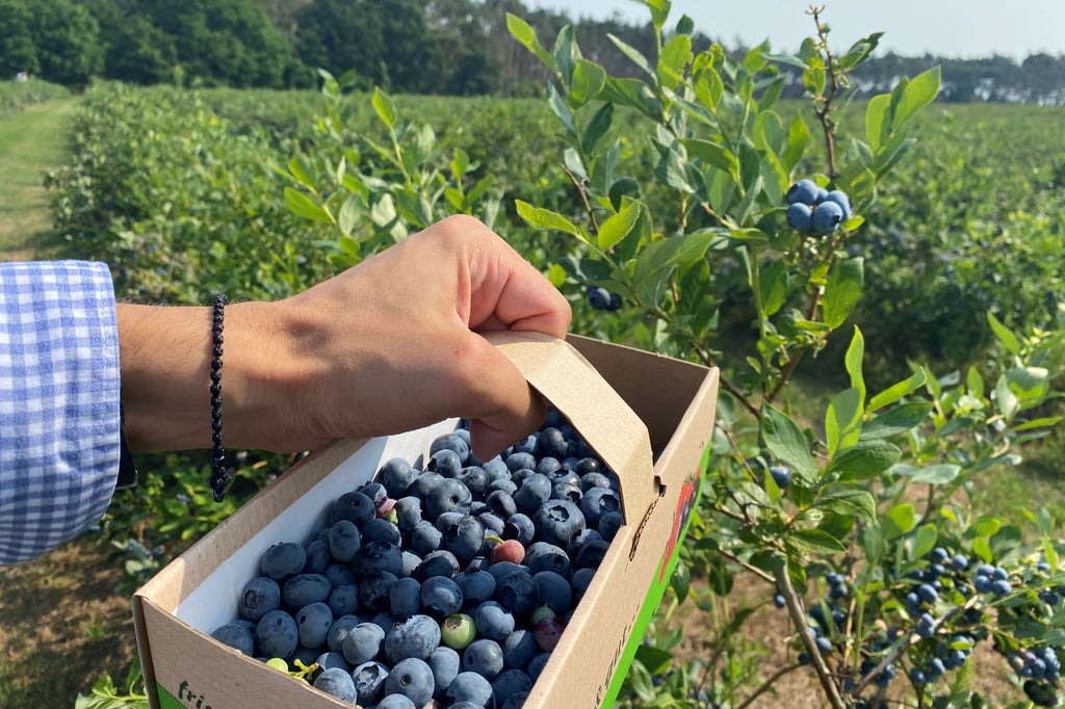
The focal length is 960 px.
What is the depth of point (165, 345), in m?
0.374
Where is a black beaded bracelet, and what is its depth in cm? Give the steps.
Location: (215, 403)
Opposite edges: (217, 295), (217, 501)
Size in the image = 501 - 295 = 206 px
Real size ~ 8.2 cm
Distance = focal length * real size / size in the image = 960 * 8.2 / 206 = 38.2 cm
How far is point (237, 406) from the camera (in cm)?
37.9
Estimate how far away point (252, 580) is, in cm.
34.6
